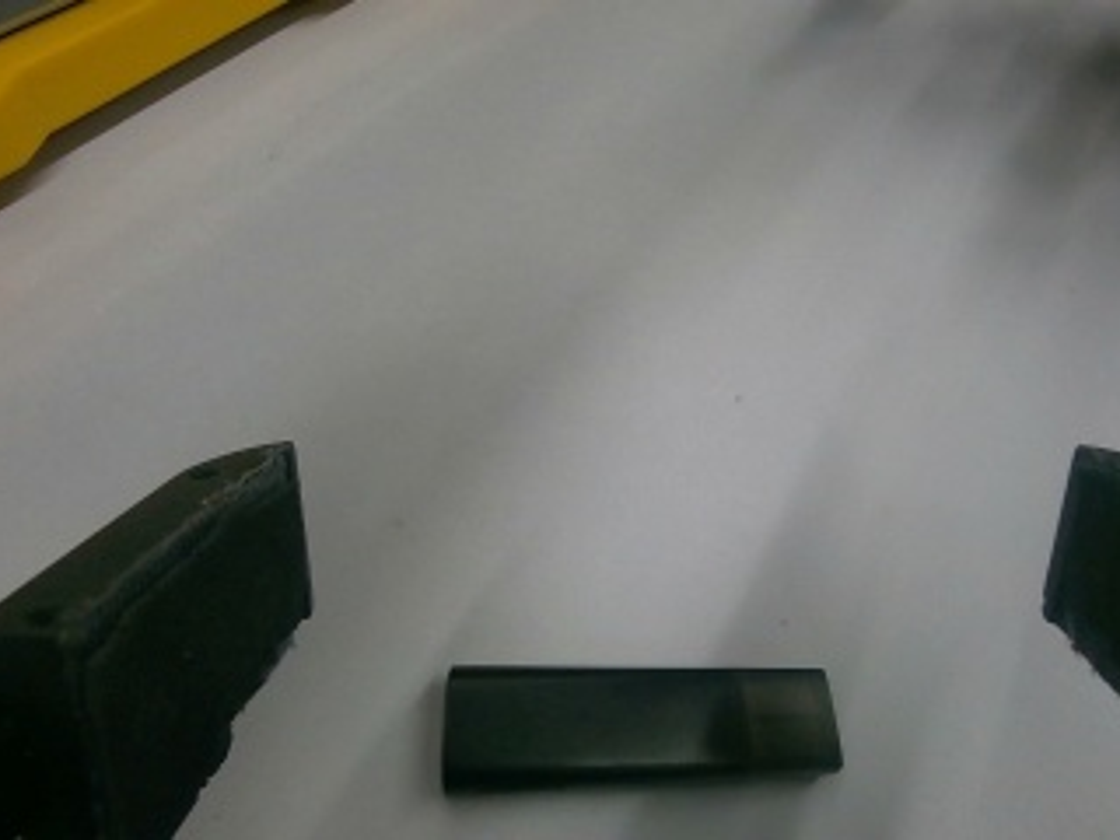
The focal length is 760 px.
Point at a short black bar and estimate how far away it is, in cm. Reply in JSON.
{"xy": [551, 726], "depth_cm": 11.5}
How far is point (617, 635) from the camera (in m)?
0.13
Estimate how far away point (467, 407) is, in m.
0.16
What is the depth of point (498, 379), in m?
0.16
